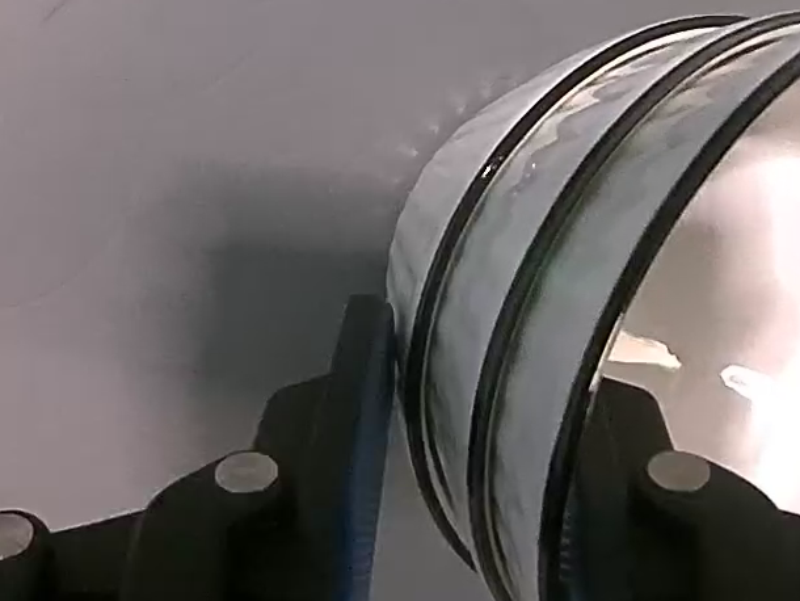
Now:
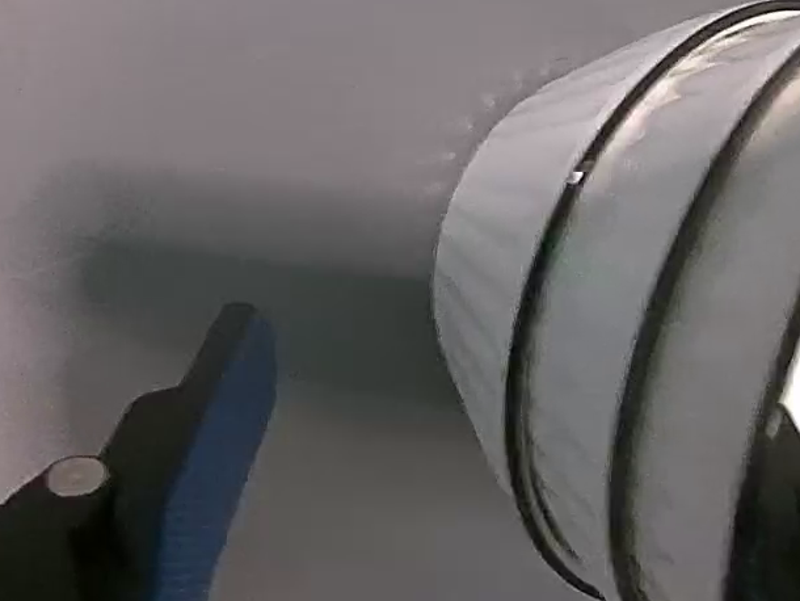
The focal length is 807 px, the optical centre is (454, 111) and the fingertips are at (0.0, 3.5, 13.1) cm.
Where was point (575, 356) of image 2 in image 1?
[461, 346]
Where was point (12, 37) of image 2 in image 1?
out of view
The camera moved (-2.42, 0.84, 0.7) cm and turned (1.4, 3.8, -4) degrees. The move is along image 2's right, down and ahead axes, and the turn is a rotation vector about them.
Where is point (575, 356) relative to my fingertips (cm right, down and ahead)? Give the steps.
In image 1: (461, 346)
Lens distortion: small
With the camera's turn undone = (461, 346) rotated by (-1.4, -3.8, 4) degrees = (390, 366)
Parallax in x = 390 - 575 = -185 px
Pixels from centre = 390 - 454 = -64 px
Depth = (focal length * move right - pixels from centre * move ahead) / parallax = (807 * (-2.42) - (-64) * 0.7) / (-185) = (-1952.94 - (-44.8)) / (-185) = -1908.14 / (-185) = 10.3 cm
Right of the camera ≈ 1.6 cm
Down from the camera ≈ 3.3 cm
From the fingertips = (right, down, depth) - fingertips = (1.6, 3.3, 10.3) - (0.0, 3.5, 13.1) = (1.6, -0.2, -2.8) cm
Between the fingers? maybe
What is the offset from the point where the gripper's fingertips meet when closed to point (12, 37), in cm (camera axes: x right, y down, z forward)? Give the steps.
In image 1: out of view, so can't triangulate
Estimated depth ≈ 12.3 cm
Right of the camera ≈ -7.6 cm
Down from the camera ≈ -1.3 cm
From the fingertips = (right, down, depth) - fingertips = (-7.6, -1.3, 12.3) - (0.0, 3.5, 13.1) = (-7.6, -4.8, -0.8) cm
Between the fingers? no
